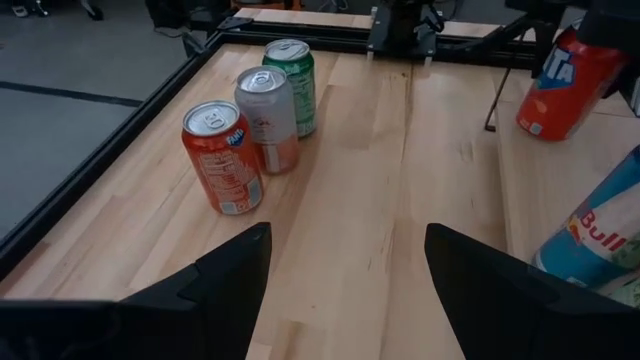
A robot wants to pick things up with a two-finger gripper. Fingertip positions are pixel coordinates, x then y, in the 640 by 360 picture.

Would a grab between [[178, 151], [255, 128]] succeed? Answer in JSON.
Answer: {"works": true}

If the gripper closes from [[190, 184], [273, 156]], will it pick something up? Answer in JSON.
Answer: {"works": false, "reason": "misses"}

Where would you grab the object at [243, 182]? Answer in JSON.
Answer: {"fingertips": [[177, 156], [260, 132]]}

